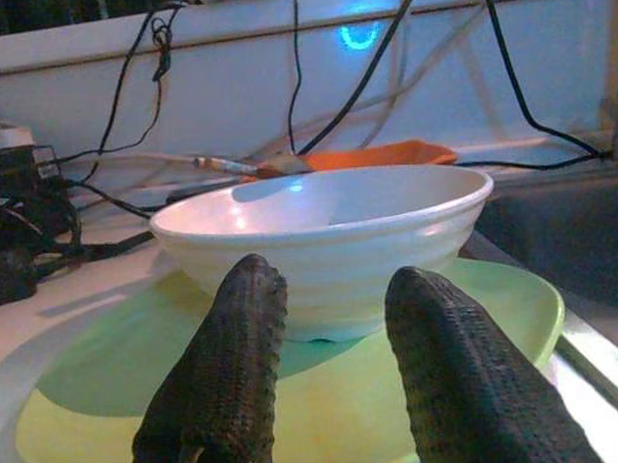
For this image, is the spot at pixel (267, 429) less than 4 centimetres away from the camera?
nope
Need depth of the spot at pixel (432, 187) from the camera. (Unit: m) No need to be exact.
around 0.26 metres
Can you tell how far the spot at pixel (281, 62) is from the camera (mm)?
around 561 millimetres
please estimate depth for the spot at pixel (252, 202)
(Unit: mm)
around 287 millimetres
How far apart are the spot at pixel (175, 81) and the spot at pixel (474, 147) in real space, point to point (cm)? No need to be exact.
around 37 centimetres
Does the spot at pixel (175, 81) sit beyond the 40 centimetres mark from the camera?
yep
